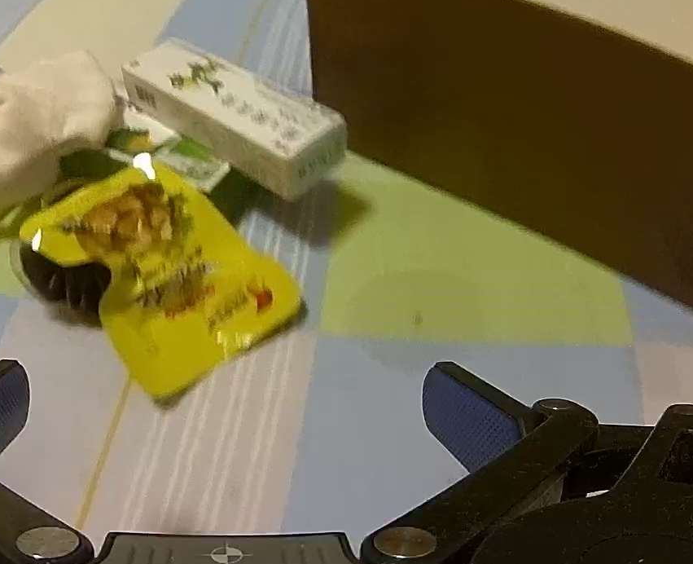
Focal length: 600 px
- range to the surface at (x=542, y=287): 282 mm
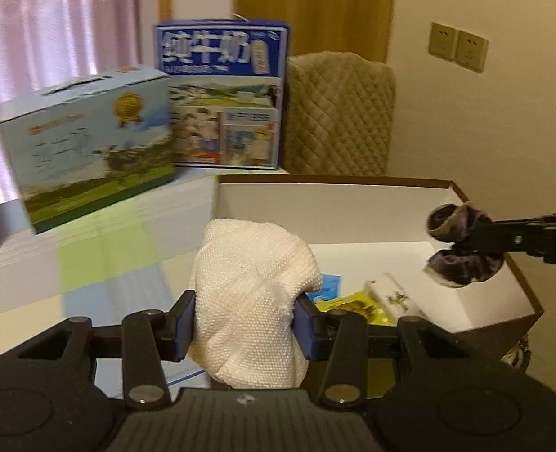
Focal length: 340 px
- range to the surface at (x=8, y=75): 902 mm
